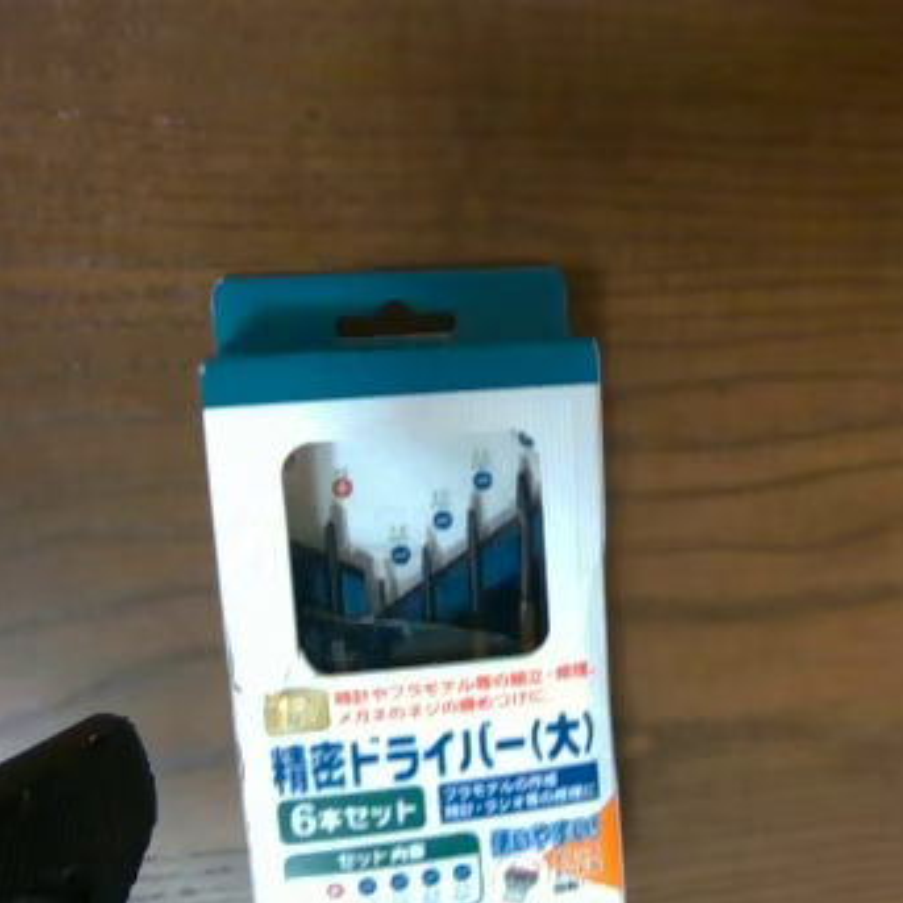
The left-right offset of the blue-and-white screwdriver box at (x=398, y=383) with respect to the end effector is 26 millimeters left.
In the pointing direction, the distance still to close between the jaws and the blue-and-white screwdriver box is 82 millimeters.
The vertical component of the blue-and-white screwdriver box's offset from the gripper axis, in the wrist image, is 19 millimeters up.
